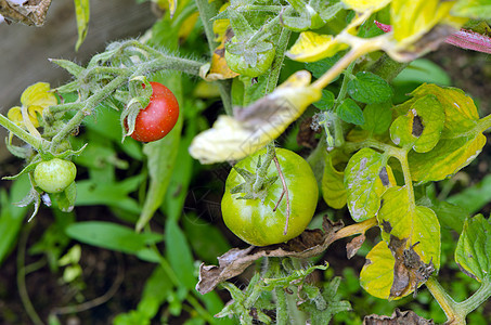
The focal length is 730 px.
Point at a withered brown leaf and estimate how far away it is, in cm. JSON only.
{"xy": [254, 254], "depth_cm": 39.1}
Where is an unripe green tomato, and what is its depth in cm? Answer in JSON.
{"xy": [263, 211], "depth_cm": 36.8}
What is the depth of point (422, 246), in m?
0.377
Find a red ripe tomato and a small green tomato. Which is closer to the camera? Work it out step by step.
Red ripe tomato: at (156, 115), depth ≈ 37.5 cm
Small green tomato: at (54, 174), depth ≈ 34.1 cm
Comparison: 34.1 < 37.5
Closer: small green tomato
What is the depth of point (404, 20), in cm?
26.9
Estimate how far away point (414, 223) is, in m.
0.379
